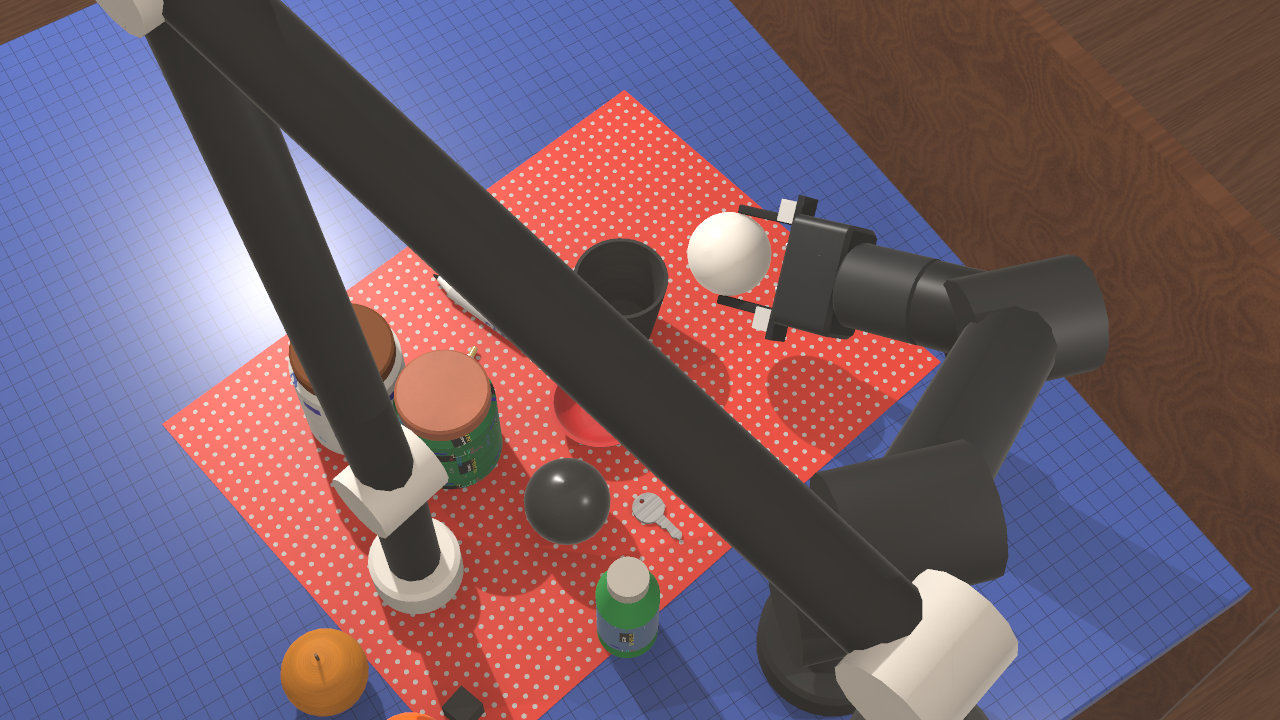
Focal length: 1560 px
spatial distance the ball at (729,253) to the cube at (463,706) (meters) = 0.39
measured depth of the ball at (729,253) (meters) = 1.19
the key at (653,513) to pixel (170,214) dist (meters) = 0.51
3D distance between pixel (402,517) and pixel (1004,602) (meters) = 0.47
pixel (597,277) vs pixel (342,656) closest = pixel (342,656)
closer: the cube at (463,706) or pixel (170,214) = cube at (463,706)
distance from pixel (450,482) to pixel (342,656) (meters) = 0.17
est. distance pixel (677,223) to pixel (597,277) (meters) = 0.11
